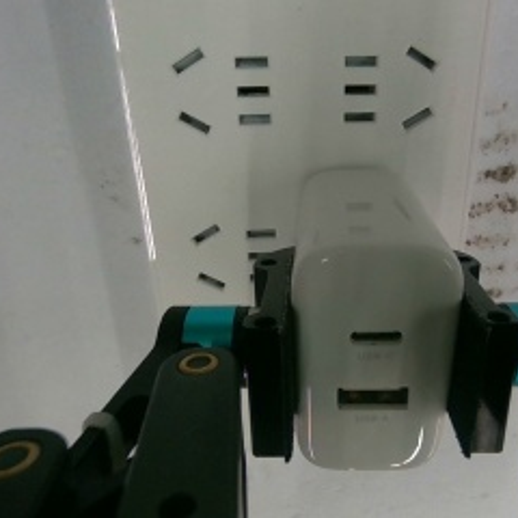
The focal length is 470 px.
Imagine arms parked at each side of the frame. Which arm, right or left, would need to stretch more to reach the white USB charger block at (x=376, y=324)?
left
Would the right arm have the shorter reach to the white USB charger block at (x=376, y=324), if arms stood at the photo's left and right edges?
yes
